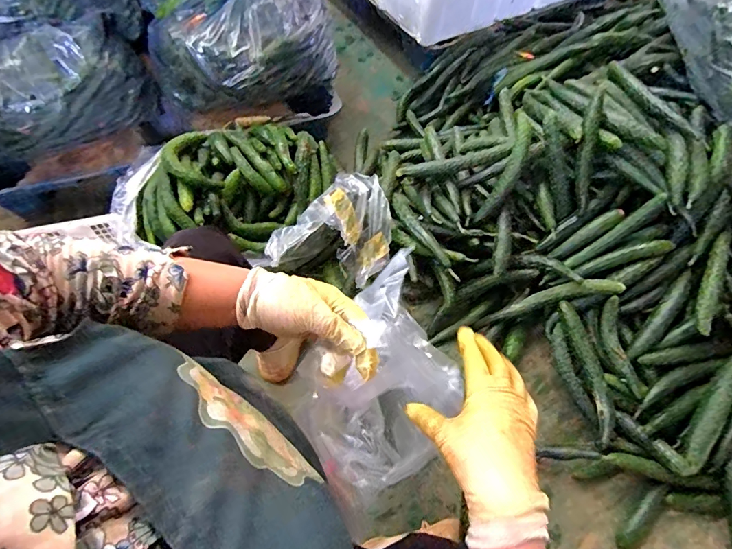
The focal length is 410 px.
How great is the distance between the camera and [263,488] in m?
0.278

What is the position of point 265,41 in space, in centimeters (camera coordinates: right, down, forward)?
(-25.4, -58.9, 103.1)

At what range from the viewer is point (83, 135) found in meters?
1.020

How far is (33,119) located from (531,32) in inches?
54.32

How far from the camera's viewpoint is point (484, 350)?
426mm

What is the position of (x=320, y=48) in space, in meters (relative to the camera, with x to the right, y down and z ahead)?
(-0.125, -0.621, 1.120)

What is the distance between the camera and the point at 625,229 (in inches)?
34.77

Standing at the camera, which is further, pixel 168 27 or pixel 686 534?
pixel 168 27

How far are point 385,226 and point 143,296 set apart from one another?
65.9cm

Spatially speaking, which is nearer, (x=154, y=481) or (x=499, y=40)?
(x=154, y=481)

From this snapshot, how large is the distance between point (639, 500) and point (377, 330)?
31.26 inches

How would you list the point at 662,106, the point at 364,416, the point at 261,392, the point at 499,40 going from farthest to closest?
the point at 499,40 > the point at 662,106 > the point at 364,416 > the point at 261,392

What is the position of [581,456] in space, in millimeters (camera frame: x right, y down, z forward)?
(434, 367, 822)

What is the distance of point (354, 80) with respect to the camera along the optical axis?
158.5 centimetres

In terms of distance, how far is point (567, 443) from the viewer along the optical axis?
2.836 feet

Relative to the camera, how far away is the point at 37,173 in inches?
41.24

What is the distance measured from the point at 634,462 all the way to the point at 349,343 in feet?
2.515

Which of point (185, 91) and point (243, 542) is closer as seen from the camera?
point (243, 542)

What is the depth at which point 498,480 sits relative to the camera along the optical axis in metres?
0.322

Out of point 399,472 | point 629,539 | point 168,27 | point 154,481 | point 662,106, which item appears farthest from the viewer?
point 168,27

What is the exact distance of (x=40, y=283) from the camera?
0.325 m

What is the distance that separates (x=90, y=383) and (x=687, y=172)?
1.053m

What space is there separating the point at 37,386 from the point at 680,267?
1.076 metres
